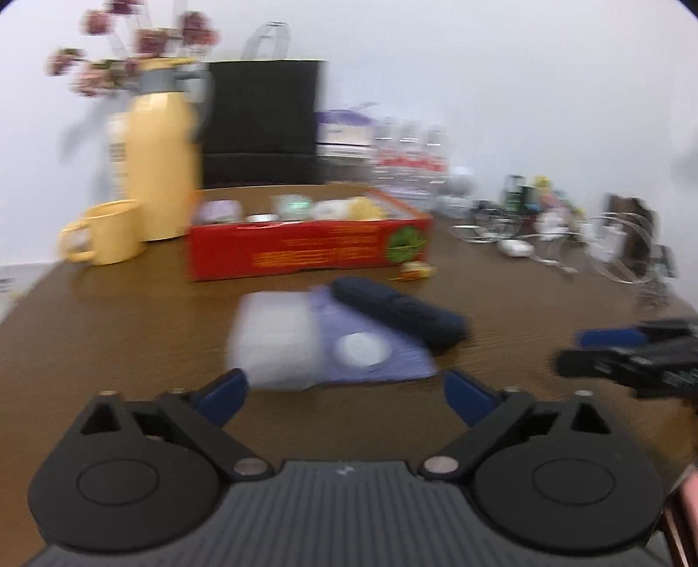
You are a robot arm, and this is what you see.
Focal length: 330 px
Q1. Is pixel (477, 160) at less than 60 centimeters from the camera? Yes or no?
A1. No.

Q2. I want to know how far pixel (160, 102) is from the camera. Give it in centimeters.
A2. About 38.8 centimeters.

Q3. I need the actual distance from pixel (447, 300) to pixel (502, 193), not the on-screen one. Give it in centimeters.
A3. About 62.8 centimeters.

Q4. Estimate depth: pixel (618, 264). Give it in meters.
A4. About 0.634 meters.

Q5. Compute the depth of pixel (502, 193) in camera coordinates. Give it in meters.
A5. About 0.839 meters.

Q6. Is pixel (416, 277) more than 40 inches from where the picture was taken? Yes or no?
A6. No.

